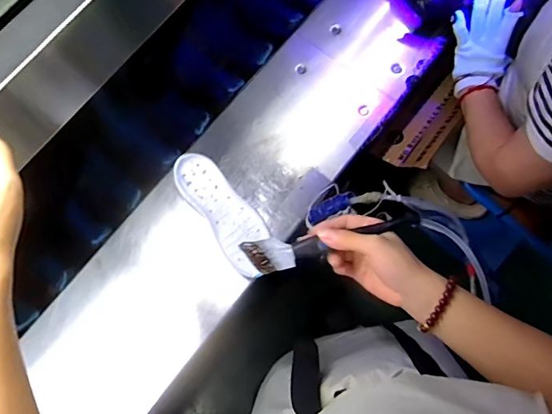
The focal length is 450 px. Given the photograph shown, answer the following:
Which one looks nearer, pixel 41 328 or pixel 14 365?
pixel 14 365

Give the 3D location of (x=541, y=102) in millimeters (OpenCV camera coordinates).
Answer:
(350, -139, 611)

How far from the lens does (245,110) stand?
0.833 metres

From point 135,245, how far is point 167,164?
16.0cm

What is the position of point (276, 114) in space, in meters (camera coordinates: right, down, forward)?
(0.000, -0.169, 0.821)

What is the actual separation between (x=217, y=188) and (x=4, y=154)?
438 mm

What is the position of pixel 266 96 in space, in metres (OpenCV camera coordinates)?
(-0.018, -0.204, 0.834)

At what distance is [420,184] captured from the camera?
1.224m

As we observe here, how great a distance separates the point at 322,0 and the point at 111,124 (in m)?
0.504

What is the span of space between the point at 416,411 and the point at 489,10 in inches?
28.81

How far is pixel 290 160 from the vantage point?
2.615ft

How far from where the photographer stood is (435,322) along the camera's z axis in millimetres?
423

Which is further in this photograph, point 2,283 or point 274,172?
point 274,172

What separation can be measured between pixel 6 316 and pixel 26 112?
567 mm

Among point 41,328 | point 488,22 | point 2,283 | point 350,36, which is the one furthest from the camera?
point 350,36

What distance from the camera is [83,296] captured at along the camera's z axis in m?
0.736

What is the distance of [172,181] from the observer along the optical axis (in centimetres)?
76.4

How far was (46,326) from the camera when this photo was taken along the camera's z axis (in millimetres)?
708

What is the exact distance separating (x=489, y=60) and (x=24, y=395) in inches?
32.93

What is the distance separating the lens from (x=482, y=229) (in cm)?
121.3

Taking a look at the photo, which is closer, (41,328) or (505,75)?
(41,328)

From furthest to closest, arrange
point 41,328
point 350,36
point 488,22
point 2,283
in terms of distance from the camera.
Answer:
point 350,36
point 488,22
point 41,328
point 2,283

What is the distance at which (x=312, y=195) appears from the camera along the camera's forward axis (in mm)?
773
